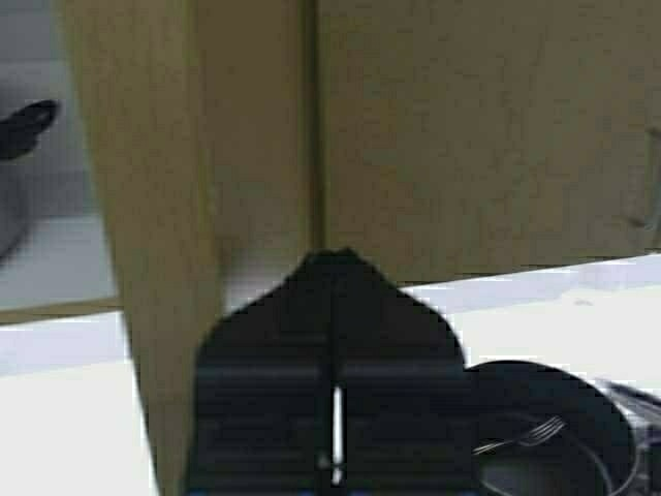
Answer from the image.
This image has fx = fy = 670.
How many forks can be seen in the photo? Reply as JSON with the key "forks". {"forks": 1}
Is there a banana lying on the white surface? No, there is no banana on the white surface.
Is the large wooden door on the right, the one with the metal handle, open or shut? Shut
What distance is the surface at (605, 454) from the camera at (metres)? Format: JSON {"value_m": 0.846}
